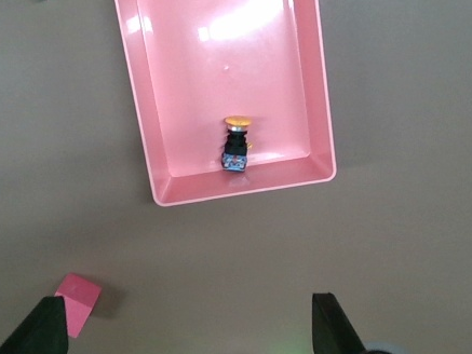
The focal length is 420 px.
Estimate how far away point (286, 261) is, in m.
0.677
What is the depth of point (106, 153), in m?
0.637
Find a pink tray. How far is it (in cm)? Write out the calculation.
Location: (218, 7)
Edges: (131, 79), (322, 48)
Size in pixels = sqrt((322 - 131)^2 + (79 - 48)^2) = 193 px
Actual size ≈ 24.6 cm
Depth = focal length * actual size / size in pixels = 420 * 24.6 / 193 = 53.5 cm
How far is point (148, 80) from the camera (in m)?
0.598
